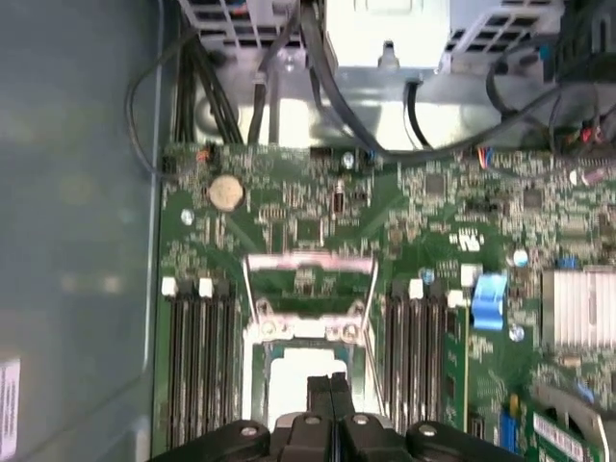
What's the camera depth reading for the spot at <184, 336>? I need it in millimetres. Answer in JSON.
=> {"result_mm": 222}
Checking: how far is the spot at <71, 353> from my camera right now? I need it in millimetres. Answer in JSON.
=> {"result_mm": 148}
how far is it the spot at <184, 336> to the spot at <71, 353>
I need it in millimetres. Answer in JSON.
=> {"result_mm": 78}
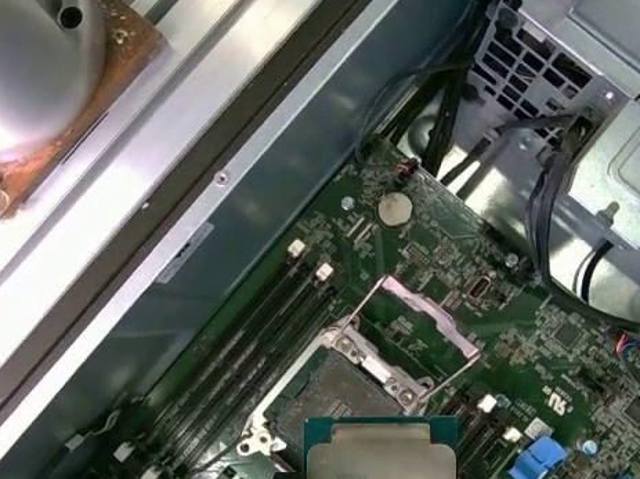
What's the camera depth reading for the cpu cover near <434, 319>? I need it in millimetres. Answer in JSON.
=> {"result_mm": 317}
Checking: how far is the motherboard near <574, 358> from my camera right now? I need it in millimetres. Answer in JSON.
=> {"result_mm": 303}
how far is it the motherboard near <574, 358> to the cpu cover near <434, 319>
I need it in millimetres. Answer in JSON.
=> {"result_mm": 83}
